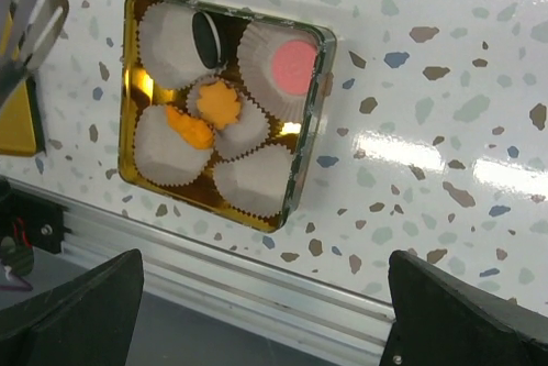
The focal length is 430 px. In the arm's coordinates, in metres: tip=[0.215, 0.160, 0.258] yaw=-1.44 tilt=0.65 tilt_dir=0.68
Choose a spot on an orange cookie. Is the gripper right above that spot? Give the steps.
Orange cookie: at (192, 130)
Going straight down, the gripper lands at: (374, 140)
Error right in the image: about -0.155 m
Error up in the image: about 0.005 m
Image right, in the arm's axes = (cos(yaw), sin(yaw)) = (cos(-1.44), sin(-1.44)) = (0.130, -0.991)
Image up, in the arm's axes = (-sin(yaw), cos(yaw)) = (0.991, 0.130)
Move = error right * image right + error up * image up = -0.155 * (0.130, -0.991) + 0.005 * (0.991, 0.130) = (-0.015, 0.154) m
New position = tip + move = (0.215, 0.160) + (-0.015, 0.154) = (0.200, 0.314) m
Length of the move = sqrt((-0.015)^2 + 0.154^2) = 0.155 m
Lined up (within 0.02 m)? 0.155 >= 0.02, so no
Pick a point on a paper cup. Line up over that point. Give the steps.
Paper cup: at (166, 161)
Going straight down, the gripper lands at: (374, 140)
Error right in the image: about -0.202 m
Error up in the image: about -0.032 m
Image right, in the arm's axes = (cos(yaw), sin(yaw)) = (cos(-1.44), sin(-1.44)) = (0.130, -0.991)
Image up, in the arm's axes = (-sin(yaw), cos(yaw)) = (0.991, 0.130)
Move = error right * image right + error up * image up = -0.202 * (0.130, -0.991) + (-0.032) * (0.991, 0.130) = (-0.058, 0.196) m
New position = tip + move = (0.215, 0.160) + (-0.058, 0.196) = (0.157, 0.356) m
Length of the move = sqrt((-0.058)^2 + 0.196^2) = 0.204 m
Already lined up (within 0.02 m)? 0.204 >= 0.02, so no
